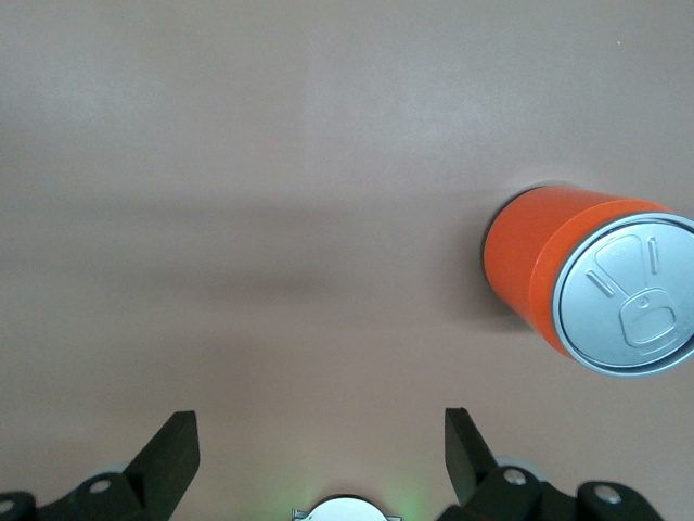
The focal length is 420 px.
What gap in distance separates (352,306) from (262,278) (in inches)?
5.40

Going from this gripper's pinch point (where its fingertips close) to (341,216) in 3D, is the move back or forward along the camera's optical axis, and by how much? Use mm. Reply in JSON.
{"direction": "forward", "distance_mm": 420}

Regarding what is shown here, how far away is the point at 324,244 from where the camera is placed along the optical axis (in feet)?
1.952

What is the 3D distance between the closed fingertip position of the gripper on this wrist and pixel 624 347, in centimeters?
37.0

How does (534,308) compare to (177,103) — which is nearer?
(534,308)

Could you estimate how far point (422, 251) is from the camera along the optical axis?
594 millimetres

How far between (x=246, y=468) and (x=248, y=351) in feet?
0.709

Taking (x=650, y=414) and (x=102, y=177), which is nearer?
(x=102, y=177)

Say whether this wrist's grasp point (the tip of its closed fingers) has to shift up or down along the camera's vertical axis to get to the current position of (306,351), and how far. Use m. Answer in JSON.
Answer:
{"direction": "down", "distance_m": 0.075}

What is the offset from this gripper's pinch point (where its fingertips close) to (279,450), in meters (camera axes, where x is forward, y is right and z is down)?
(0.521, -0.105, 0.250)

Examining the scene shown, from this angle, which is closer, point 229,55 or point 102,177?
point 229,55

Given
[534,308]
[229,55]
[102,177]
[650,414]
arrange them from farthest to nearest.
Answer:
[650,414]
[102,177]
[229,55]
[534,308]

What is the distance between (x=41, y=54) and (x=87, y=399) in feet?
1.667

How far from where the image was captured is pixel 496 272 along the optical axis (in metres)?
0.538

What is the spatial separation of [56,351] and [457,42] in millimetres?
733

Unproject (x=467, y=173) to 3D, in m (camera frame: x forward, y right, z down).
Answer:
(0.565, 0.159, -0.120)

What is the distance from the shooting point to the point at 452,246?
591 millimetres

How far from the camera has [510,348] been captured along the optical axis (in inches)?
24.74

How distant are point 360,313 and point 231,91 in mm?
351

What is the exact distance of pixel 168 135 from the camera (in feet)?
1.842

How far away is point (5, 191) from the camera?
586 millimetres

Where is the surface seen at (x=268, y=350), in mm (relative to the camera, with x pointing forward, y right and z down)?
(639, -124, 134)

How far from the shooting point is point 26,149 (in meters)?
0.571

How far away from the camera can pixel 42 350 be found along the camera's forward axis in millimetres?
649

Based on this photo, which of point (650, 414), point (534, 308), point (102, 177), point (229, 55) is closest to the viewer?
point (534, 308)

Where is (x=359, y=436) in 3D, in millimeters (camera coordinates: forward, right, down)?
(674, 16, 281)

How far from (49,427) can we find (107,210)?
390mm
